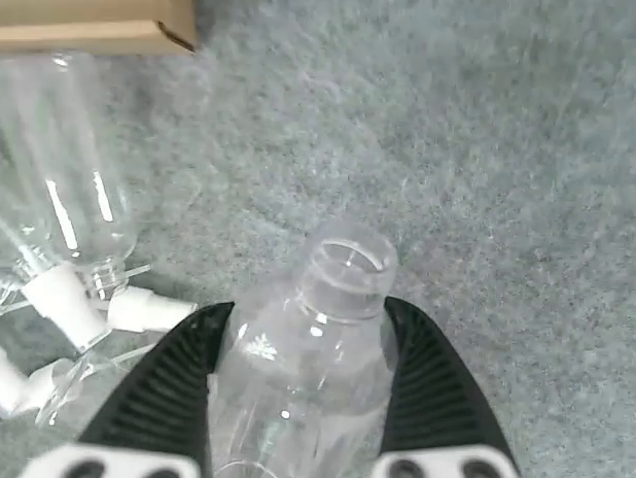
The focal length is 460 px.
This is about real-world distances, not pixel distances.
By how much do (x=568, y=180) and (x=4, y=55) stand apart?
0.913 ft

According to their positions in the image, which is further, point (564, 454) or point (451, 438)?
point (564, 454)

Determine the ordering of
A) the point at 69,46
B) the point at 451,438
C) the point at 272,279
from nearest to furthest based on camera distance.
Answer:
the point at 451,438, the point at 69,46, the point at 272,279

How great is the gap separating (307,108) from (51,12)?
0.125 meters

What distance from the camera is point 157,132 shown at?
0.232 meters

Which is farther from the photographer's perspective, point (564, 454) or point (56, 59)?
point (564, 454)

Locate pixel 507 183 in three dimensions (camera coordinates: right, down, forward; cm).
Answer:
(9.7, -2.8, 23.6)

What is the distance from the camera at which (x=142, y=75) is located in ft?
0.738

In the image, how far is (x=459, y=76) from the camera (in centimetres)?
22.3

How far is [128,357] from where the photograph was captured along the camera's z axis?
263mm

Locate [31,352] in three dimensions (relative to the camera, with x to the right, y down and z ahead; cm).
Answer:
(-16.1, 6.4, 26.3)

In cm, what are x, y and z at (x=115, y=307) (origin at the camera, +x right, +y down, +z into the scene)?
(-10.4, 3.5, 24.1)

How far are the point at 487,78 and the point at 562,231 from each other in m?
0.088

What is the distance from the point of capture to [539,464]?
0.276 meters

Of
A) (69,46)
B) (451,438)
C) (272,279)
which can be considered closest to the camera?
(451,438)

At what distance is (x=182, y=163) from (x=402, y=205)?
0.114m

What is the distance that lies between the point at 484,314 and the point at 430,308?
0.030m

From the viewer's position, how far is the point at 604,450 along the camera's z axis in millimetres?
274

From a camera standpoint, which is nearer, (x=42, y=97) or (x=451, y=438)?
(x=451, y=438)

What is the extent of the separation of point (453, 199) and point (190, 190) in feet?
0.443

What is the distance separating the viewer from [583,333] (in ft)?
0.839

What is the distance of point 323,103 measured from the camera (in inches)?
8.94

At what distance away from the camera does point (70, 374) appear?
0.264 meters
